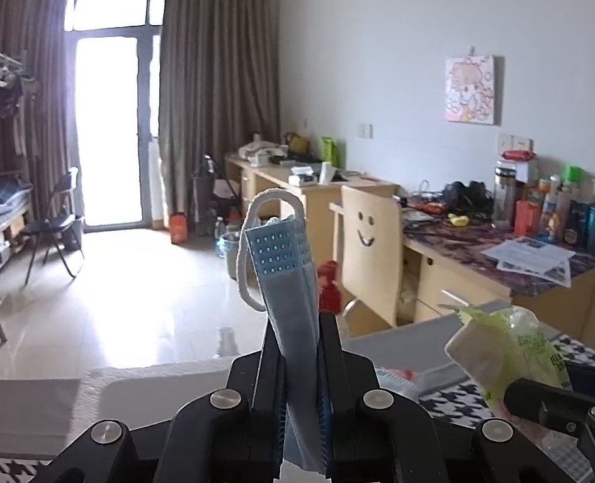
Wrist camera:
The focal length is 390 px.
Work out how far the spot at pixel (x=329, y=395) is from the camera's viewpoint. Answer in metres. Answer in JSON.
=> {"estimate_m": 0.083}
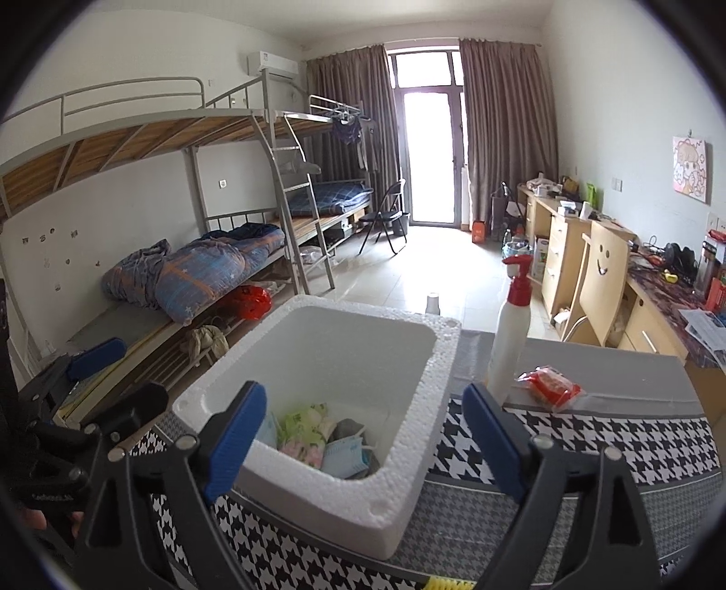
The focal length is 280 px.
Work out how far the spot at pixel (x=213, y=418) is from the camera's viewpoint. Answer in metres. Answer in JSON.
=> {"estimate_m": 0.084}
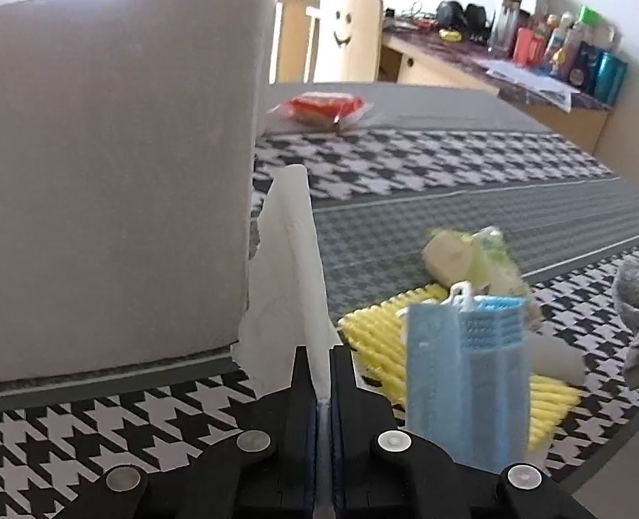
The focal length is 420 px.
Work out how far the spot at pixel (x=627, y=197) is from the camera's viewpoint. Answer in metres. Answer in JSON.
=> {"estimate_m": 0.423}
